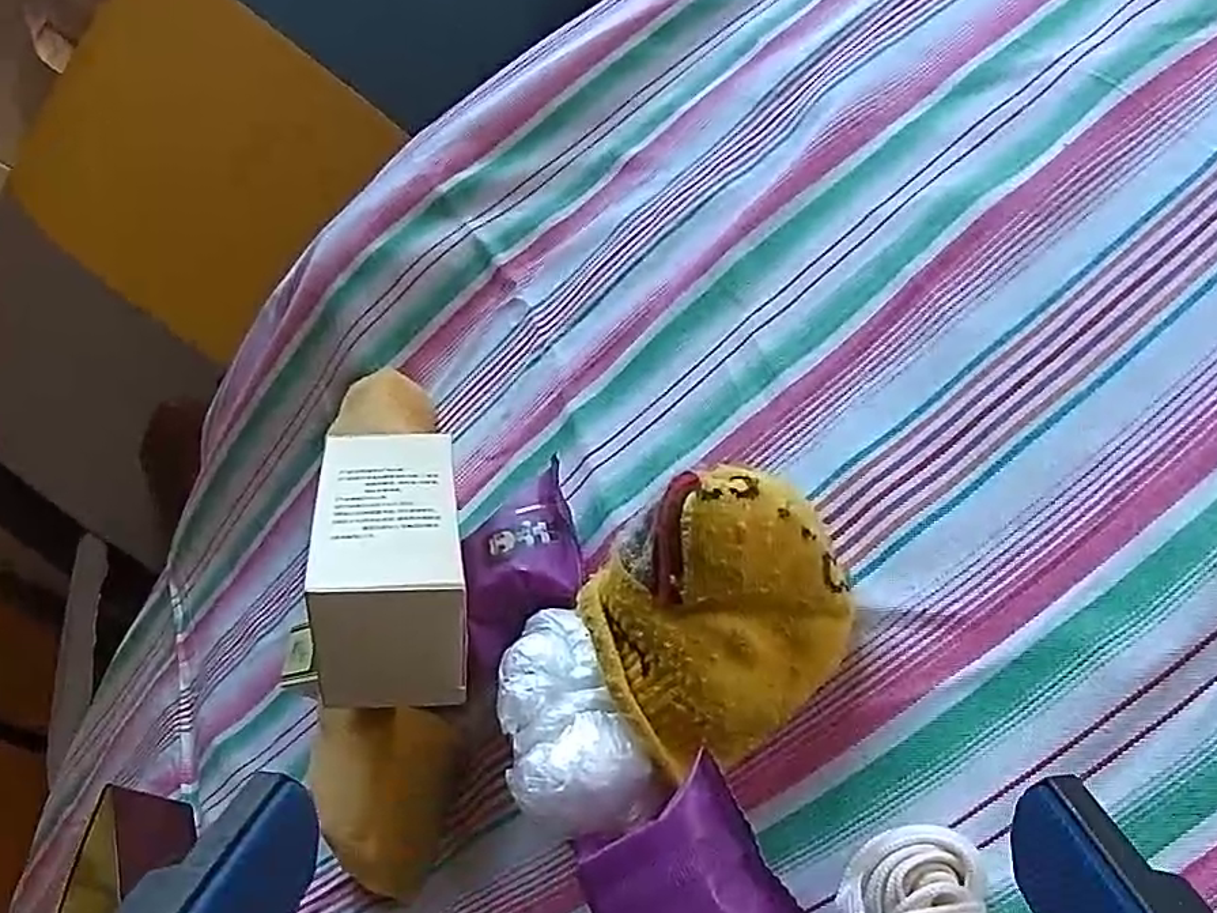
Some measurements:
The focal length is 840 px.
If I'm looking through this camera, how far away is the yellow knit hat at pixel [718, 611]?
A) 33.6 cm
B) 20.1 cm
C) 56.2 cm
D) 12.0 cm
B

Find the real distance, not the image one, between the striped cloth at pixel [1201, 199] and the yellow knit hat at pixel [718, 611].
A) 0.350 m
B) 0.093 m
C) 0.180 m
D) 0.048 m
C

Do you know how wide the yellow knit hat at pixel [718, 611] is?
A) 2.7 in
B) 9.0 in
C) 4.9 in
A

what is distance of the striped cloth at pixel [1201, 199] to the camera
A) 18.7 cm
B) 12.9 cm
A

